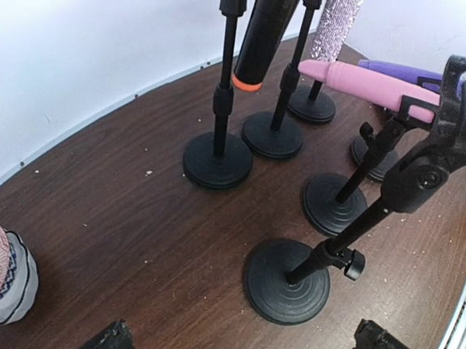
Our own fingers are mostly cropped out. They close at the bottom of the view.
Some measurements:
Before approaching the pink microphone at [383, 90], the arm must first move 5.2 inches right and 3.6 inches up.
The sideways correction needed to align the end effector with the black stand at [217, 159] is 1.6 inches left.
To bring the tool in line with the black microphone at [271, 16], nudge it right.
Depth-wise, along the approach, the black microphone at [271, 16] lies in front of the fingers by 6.8 inches.
In the gripper's camera frame, the direction toward the black microphone at [271, 16] is up.
The pink microphone at [383, 90] sits 8.6 inches from the camera.
